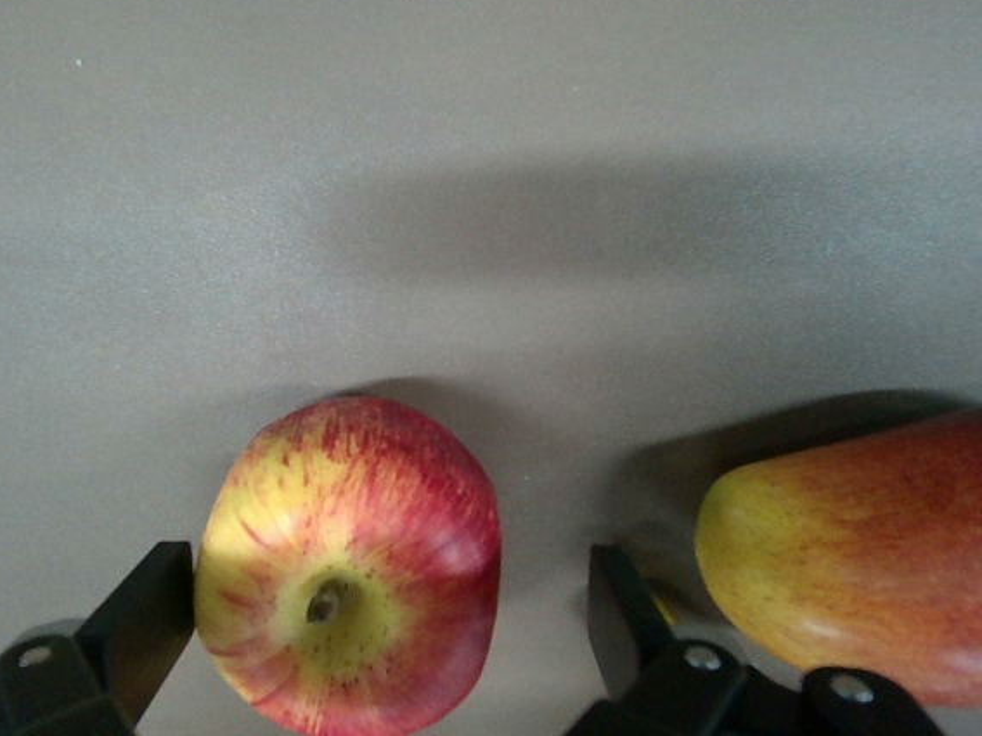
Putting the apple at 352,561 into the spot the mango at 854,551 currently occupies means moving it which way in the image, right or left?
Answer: Right
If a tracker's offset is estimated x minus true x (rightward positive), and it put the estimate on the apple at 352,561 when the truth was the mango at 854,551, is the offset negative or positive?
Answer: Negative
